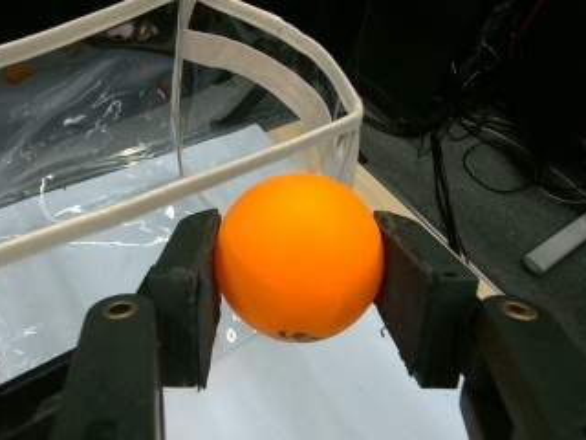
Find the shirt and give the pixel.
Shirt not found
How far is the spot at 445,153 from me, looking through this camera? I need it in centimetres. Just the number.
161
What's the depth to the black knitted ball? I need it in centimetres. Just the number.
No black knitted ball in this image
